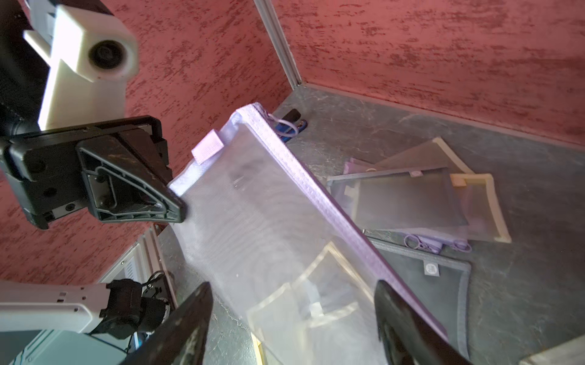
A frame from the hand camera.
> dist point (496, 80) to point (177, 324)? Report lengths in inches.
21.8
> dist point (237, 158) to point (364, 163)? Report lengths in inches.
15.4
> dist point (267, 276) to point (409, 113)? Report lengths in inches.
20.9
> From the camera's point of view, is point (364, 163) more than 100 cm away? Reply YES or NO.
NO
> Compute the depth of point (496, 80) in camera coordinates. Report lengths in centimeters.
36.9
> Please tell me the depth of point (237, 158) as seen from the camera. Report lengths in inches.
5.7
